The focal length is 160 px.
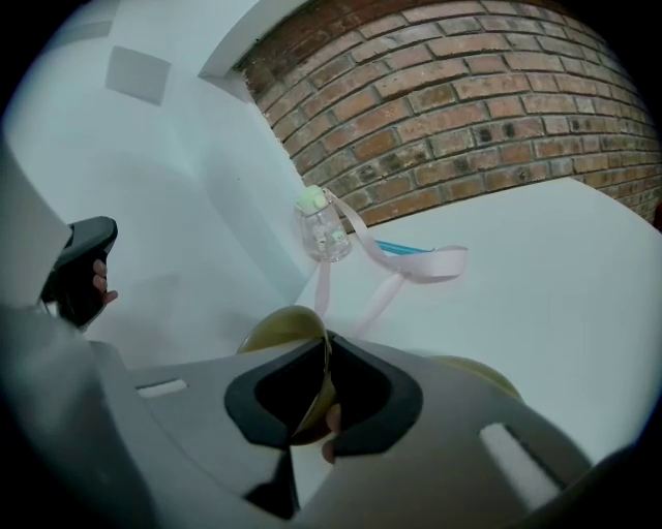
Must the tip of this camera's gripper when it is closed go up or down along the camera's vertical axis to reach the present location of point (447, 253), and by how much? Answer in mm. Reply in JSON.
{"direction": "up", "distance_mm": 63}

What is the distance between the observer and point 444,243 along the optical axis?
0.809ft

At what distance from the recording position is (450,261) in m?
0.169

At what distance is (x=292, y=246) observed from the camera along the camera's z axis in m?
0.397

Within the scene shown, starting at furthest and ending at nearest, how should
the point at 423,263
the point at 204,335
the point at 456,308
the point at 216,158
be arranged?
the point at 204,335
the point at 216,158
the point at 423,263
the point at 456,308

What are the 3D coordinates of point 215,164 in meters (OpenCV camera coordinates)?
(-0.269, -0.229, 0.284)

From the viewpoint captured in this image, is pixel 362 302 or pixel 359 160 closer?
pixel 362 302

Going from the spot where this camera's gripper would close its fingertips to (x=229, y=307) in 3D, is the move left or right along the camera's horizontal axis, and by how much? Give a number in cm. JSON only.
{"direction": "left", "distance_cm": 27.4}

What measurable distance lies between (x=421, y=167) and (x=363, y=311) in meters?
0.369

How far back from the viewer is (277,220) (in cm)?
37.1

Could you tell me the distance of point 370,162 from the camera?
14.11 inches

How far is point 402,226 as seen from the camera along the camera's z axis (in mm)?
370

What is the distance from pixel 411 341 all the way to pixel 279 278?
1.242 feet

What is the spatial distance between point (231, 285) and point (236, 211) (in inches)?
8.08

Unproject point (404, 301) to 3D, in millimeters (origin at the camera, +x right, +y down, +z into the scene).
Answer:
(103, 54, 200)

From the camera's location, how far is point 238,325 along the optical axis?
392 millimetres

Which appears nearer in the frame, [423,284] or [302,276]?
[423,284]

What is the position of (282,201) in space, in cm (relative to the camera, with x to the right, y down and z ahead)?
(-12.5, -15.9, 39.1)

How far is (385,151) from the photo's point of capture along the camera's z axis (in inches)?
12.96

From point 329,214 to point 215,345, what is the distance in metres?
0.454

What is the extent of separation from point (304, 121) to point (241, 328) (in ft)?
1.997

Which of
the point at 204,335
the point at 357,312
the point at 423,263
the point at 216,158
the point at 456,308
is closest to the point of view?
the point at 456,308

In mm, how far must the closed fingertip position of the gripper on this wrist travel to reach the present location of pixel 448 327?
144

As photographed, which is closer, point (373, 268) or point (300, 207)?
point (373, 268)

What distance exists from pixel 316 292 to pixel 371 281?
0.394ft

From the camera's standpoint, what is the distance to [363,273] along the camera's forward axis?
29.6cm

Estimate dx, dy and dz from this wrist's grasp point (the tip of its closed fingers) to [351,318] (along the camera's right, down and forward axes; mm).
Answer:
(38, 32, 115)
